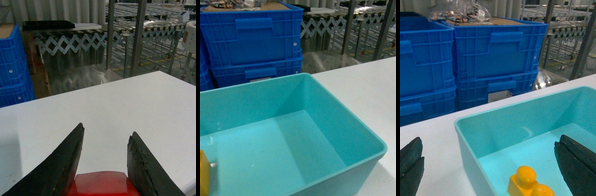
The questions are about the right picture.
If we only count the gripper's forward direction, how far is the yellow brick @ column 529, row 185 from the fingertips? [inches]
2.0
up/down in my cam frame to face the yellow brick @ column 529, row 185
down
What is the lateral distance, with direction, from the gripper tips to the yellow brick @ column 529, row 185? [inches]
right 2.3
